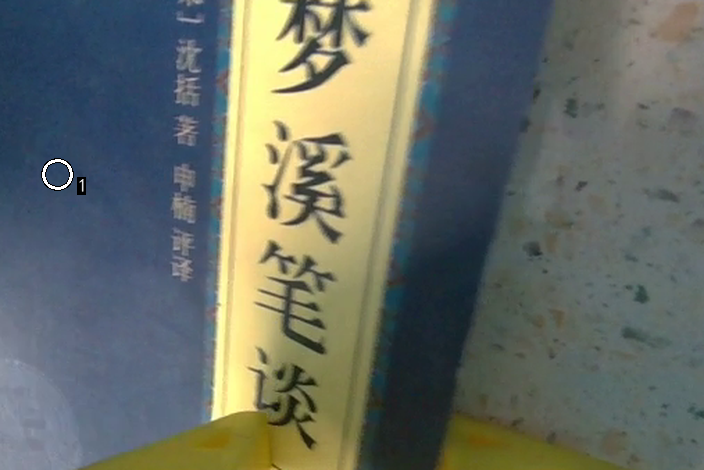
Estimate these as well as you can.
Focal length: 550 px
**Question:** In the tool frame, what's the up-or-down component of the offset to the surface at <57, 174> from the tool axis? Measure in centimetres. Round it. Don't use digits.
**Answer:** Up by four centimetres.

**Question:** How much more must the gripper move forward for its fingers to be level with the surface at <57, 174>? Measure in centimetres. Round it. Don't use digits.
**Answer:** Three centimetres.

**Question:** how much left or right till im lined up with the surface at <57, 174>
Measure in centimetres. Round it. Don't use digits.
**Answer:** Left by five centimetres.

